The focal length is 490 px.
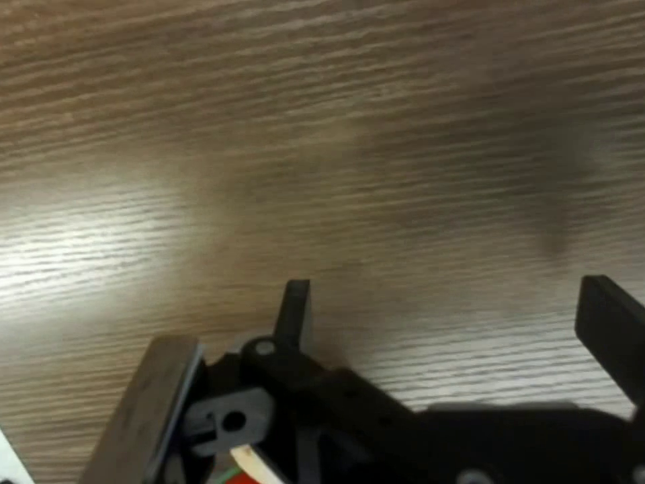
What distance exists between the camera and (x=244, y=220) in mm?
185

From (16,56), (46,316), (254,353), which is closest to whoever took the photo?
(254,353)

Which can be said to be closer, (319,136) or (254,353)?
(254,353)

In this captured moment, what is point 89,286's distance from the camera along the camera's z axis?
21.3 centimetres

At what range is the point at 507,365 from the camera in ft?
0.614

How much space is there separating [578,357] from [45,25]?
221 millimetres

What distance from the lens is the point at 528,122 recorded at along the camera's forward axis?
151mm

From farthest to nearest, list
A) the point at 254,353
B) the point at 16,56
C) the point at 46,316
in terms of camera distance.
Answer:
the point at 46,316 → the point at 16,56 → the point at 254,353

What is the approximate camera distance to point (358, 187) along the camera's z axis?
171 millimetres

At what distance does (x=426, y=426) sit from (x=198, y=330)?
0.481ft

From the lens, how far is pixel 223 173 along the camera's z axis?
17.9 centimetres

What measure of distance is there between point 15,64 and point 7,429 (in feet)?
0.604

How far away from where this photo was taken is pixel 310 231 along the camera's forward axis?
182mm

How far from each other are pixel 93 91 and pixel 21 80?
0.026 metres

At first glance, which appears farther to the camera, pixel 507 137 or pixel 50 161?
pixel 50 161

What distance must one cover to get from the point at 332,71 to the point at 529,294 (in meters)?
0.104

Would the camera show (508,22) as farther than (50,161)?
No

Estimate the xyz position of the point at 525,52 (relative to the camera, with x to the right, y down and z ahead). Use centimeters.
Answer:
(6.1, -5.7, 14.4)

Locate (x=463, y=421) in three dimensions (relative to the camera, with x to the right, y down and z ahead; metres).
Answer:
(0.025, 0.032, 0.087)

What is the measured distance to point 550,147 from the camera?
153 millimetres

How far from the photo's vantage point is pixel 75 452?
0.850ft

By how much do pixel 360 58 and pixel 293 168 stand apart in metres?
0.043

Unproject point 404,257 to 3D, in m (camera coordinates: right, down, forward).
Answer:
(0.030, 0.006, 0.178)
